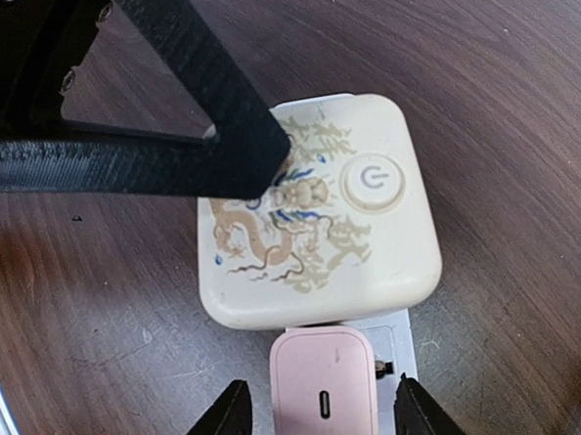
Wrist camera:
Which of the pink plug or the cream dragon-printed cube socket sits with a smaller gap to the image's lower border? The pink plug.
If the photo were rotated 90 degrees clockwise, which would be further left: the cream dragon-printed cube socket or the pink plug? The pink plug.
